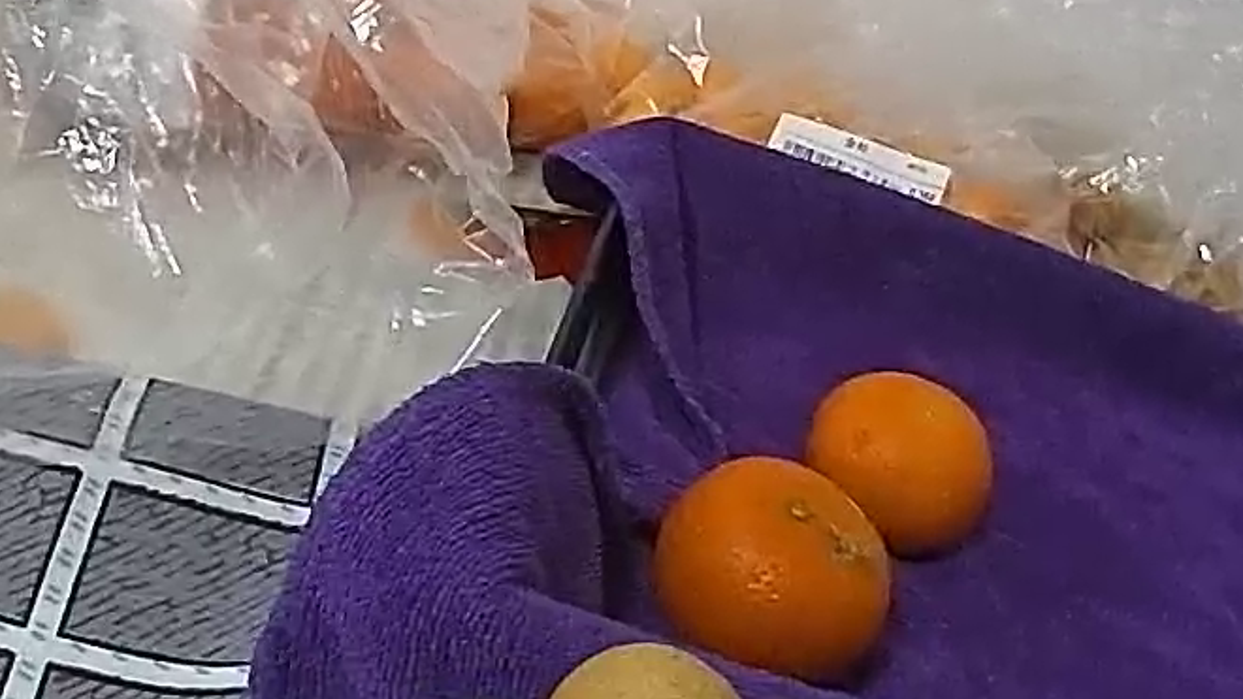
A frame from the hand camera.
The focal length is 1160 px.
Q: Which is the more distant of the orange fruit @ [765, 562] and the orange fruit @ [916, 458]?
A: the orange fruit @ [916, 458]
